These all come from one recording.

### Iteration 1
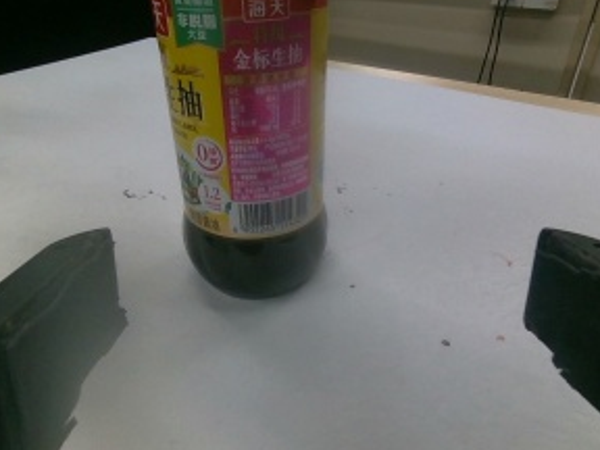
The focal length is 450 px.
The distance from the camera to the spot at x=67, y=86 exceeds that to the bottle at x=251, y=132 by 12.4 inches.

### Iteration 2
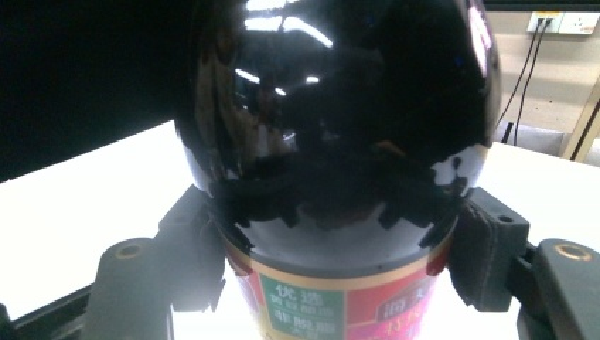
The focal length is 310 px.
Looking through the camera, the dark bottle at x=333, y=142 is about 1.8 inches away.
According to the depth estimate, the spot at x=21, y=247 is 10.0 inches from the camera.
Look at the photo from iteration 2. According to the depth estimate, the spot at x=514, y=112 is 46.8 inches from the camera.
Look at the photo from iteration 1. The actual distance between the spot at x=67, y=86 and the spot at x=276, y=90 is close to 16.4 inches.
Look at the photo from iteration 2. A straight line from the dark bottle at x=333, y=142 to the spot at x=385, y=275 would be 1.3 inches long.
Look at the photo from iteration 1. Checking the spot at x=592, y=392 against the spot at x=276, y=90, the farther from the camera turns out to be the spot at x=276, y=90.
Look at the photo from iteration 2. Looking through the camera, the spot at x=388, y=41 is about 1.6 inches away.
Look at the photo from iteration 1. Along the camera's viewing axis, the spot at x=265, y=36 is 5.4 inches out.
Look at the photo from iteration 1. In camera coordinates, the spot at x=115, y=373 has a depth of 6.5 inches.
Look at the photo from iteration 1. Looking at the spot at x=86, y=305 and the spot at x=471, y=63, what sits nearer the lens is the spot at x=86, y=305.
